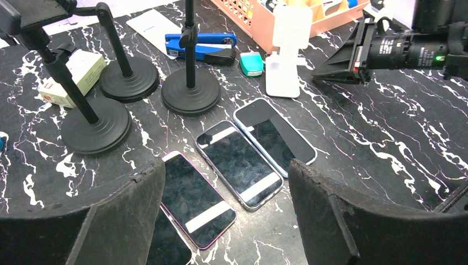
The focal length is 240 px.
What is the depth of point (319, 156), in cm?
40.4
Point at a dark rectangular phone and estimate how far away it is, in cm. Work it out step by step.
Pixel: (248, 174)
Endpoints: (210, 128), (268, 199)
Span in pixels = √((268 - 210)² + (199 - 128)²) = 92 px
True span ≈ 14.9 cm
Depth = focal length · true span / span in pixels = 240 · 14.9 / 92 = 38.9 cm
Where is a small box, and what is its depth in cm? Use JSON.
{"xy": [86, 63], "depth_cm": 43.7}
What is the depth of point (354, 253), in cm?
7.0
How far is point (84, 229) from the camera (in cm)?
6.7
